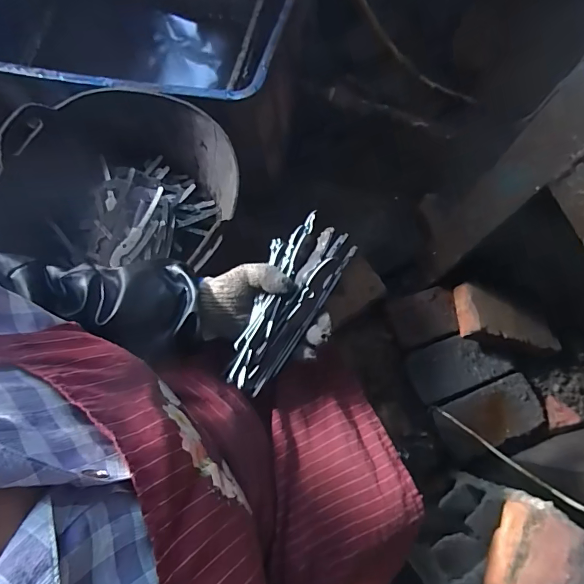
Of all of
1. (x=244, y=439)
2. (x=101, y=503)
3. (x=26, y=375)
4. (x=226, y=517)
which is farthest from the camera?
(x=244, y=439)

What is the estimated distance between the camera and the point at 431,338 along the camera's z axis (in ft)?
2.95

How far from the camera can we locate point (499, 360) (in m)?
0.88

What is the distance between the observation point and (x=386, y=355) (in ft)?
3.01

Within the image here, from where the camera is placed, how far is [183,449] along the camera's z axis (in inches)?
10.97

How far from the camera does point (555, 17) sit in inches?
40.12

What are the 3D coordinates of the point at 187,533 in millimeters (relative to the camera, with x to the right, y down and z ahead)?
(-62, 143, 240)

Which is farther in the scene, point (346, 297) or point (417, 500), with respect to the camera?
point (346, 297)

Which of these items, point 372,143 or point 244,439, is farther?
point 372,143

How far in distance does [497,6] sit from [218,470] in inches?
50.09

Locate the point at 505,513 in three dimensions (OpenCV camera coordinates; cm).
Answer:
(26.0, 27.0, 49.2)

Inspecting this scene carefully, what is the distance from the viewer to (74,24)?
0.84m

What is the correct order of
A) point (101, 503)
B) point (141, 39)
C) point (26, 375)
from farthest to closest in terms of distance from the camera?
point (141, 39) > point (26, 375) > point (101, 503)

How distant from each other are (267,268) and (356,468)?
23.4 cm

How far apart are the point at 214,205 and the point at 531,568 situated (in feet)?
2.36

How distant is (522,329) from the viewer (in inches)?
32.72

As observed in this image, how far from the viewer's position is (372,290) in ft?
3.04

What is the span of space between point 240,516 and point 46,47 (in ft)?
3.14

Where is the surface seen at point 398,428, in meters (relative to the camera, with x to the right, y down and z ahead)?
(0.229, 0.294, 0.870)

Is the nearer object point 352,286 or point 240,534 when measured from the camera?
point 240,534

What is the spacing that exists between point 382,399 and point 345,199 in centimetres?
51.7

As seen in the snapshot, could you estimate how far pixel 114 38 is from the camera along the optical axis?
2.805ft

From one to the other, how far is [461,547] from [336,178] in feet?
2.69
